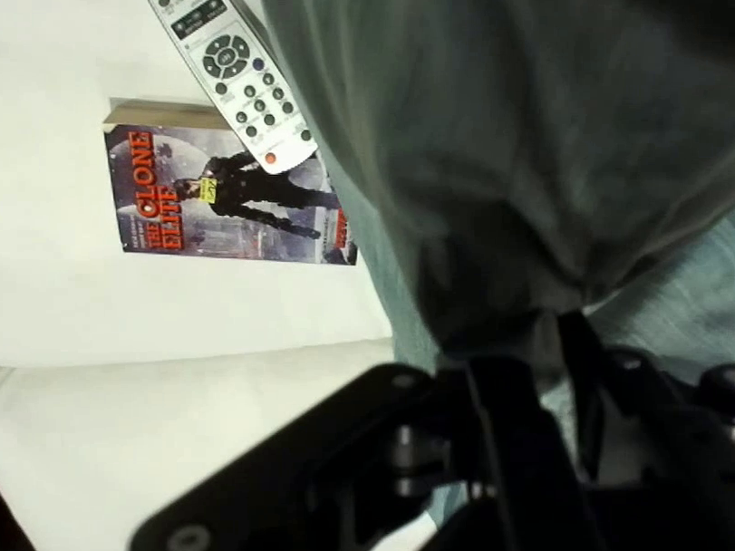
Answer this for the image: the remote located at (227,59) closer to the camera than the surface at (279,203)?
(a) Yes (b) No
a
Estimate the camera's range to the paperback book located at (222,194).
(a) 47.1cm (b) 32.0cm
a
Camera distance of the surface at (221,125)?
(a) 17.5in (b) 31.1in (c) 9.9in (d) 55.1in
a
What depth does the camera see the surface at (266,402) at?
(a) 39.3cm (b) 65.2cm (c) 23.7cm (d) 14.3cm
b
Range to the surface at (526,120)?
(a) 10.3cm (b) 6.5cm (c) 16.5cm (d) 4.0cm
c
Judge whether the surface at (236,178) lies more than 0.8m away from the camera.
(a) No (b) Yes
a
